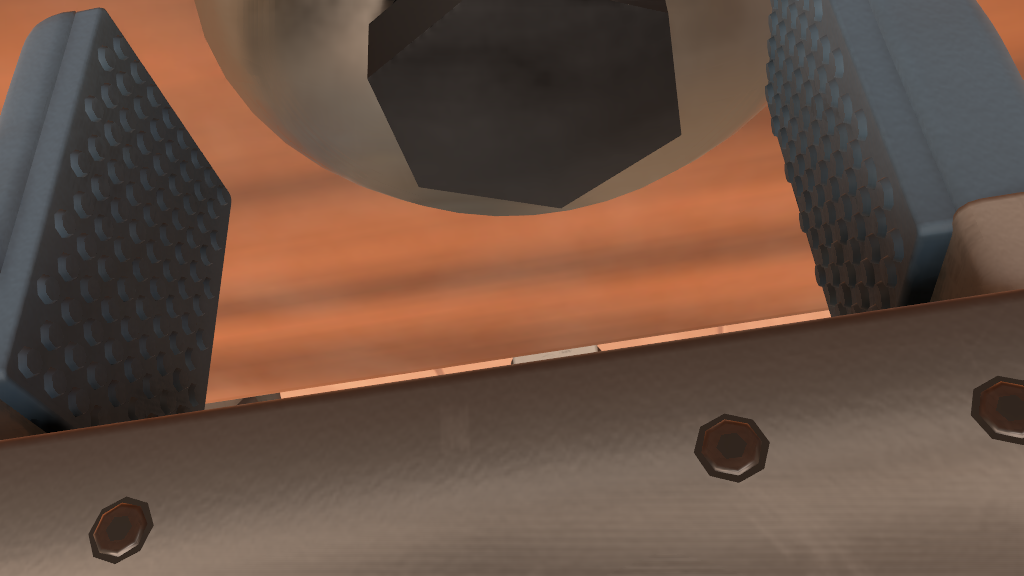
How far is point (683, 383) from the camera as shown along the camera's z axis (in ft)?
0.219

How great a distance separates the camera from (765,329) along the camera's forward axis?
6.8cm

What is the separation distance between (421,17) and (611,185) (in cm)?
5.7

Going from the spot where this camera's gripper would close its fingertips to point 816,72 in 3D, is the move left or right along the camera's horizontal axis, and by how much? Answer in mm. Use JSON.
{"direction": "right", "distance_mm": 39}

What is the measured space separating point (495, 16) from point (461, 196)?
0.174 ft

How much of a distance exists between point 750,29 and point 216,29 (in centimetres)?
8.1

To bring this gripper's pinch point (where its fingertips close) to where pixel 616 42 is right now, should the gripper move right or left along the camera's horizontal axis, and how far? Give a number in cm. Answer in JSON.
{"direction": "right", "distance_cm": 2.0}

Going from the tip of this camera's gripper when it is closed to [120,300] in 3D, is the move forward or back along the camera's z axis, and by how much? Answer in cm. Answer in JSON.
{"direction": "back", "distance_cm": 1.8}

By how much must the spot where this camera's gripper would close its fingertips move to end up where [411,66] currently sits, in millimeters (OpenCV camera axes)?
(-7, 1, 2)

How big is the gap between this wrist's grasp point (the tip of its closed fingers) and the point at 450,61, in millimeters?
2

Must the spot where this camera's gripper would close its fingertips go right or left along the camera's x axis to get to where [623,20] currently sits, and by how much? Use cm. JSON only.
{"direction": "right", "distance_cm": 2.1}

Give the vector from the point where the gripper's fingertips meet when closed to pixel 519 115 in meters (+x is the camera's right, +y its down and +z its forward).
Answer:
(0.008, 0.006, 0.008)

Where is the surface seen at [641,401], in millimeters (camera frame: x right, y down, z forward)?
(9, 8, 66)

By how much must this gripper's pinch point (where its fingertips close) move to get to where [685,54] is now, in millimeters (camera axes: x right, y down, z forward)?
(33, -5, 20)

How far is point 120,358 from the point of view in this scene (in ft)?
0.350

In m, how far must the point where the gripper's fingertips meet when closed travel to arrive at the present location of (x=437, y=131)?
0.014

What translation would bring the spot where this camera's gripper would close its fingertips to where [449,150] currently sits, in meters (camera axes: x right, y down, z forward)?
(-0.003, 0.010, 0.014)

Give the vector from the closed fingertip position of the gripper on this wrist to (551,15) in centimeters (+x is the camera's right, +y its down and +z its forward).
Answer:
(1.2, -0.5, -0.4)

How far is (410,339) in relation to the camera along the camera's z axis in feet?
0.966

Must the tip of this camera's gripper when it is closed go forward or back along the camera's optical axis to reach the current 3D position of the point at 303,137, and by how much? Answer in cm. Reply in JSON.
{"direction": "forward", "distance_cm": 3.1}
